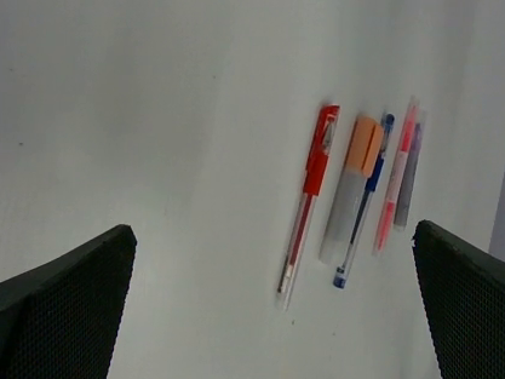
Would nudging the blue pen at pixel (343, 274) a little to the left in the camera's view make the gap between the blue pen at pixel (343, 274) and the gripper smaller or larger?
smaller
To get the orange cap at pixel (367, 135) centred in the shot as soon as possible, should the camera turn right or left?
right
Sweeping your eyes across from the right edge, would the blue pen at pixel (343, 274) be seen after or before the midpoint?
before
